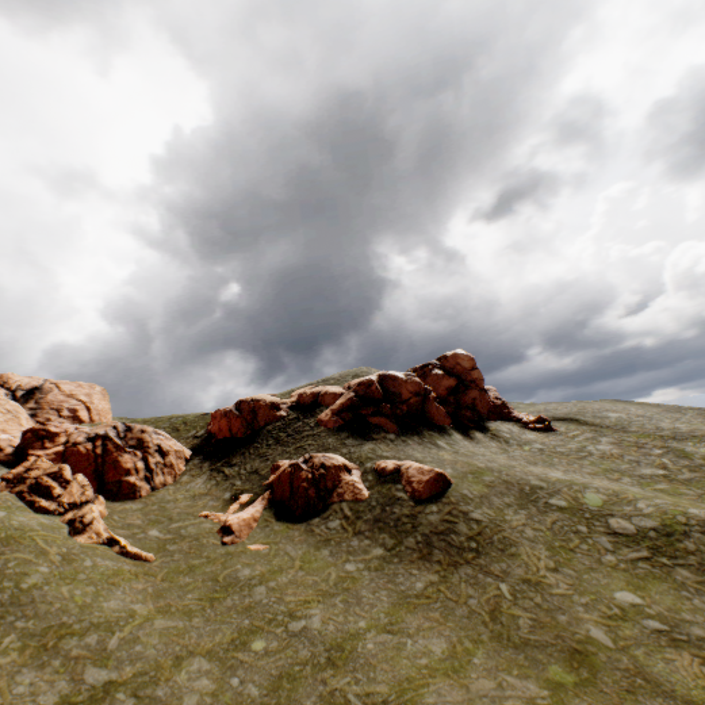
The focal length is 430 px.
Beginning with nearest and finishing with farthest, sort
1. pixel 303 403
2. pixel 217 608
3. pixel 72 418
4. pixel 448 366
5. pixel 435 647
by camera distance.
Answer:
1. pixel 435 647
2. pixel 217 608
3. pixel 303 403
4. pixel 448 366
5. pixel 72 418

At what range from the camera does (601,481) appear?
106 feet

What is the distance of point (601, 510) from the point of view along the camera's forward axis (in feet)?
86.9

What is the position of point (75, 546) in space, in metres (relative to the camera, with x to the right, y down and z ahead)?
(-14.28, 10.03, 20.83)

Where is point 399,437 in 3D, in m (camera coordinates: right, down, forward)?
(3.61, 6.94, 34.42)

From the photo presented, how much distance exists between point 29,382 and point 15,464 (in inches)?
1416

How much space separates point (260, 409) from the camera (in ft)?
134

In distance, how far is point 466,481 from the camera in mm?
28370

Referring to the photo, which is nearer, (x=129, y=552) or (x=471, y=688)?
(x=471, y=688)

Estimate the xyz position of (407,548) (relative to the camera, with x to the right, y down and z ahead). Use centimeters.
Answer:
(289, 1066, 2313)

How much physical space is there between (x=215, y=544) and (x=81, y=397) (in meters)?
49.6

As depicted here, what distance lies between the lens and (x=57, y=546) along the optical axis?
798 inches

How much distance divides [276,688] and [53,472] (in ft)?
63.9

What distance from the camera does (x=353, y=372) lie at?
147ft

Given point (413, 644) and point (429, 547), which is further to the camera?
point (429, 547)

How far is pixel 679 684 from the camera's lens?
1560cm

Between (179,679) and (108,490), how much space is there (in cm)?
1945

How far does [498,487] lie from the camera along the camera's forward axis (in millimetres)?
28086

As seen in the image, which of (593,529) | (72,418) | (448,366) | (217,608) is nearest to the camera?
(217,608)

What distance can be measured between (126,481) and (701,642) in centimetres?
3348

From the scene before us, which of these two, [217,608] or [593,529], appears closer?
[217,608]

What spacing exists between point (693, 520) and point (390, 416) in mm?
19778

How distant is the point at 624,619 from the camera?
1862 cm
